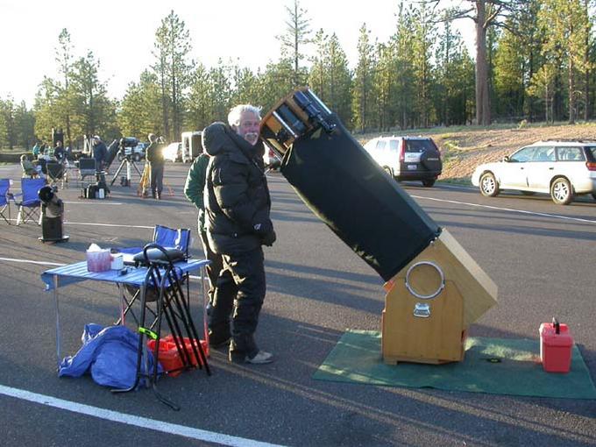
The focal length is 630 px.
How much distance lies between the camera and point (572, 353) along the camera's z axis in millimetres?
5234

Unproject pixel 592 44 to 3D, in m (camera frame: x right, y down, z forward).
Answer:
(17.99, -10.93, 38.53)

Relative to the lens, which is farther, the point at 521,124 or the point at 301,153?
the point at 521,124

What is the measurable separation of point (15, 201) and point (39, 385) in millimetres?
9716

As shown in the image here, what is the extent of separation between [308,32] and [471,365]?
58.7 metres

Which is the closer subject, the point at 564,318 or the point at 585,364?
the point at 585,364

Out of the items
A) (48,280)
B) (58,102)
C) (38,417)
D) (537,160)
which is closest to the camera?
(38,417)

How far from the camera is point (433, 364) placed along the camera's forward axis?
4965mm

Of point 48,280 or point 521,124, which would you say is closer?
point 48,280

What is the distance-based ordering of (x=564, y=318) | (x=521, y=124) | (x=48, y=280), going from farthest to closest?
(x=521, y=124), (x=564, y=318), (x=48, y=280)

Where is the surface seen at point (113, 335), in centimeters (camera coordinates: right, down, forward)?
(-143, 87, 489)

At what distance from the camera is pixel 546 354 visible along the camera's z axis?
4816 mm

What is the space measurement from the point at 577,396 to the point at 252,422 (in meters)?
2.25

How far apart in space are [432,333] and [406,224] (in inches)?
34.2

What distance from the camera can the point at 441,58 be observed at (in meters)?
67.3

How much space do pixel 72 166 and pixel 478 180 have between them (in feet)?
61.0

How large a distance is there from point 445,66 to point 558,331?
218 ft

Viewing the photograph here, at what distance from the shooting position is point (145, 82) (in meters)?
73.6

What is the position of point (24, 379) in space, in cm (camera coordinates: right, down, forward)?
(-207, 118, 480)

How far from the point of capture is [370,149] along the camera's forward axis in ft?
78.9

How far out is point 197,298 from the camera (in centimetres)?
719

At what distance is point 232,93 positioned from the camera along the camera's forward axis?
2672 inches

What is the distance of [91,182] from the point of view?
26.6 meters
